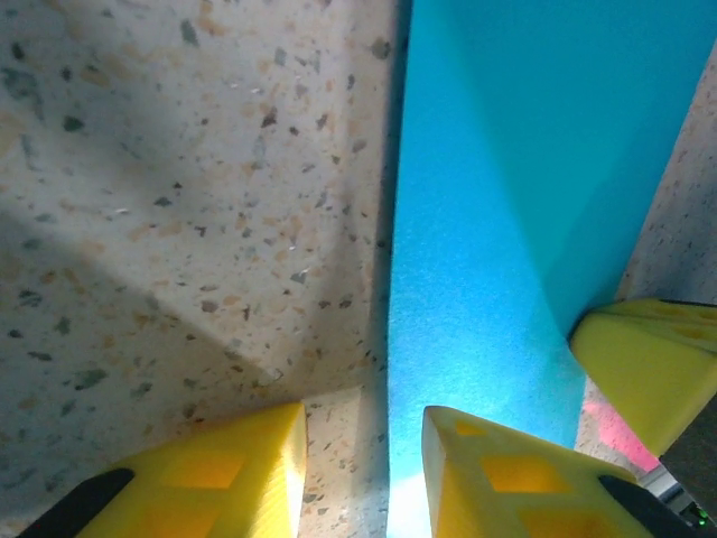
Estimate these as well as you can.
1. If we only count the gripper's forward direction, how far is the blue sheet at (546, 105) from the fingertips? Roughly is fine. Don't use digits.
Four centimetres.
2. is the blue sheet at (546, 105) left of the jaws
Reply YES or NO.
NO.
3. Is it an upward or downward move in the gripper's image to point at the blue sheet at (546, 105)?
Up.
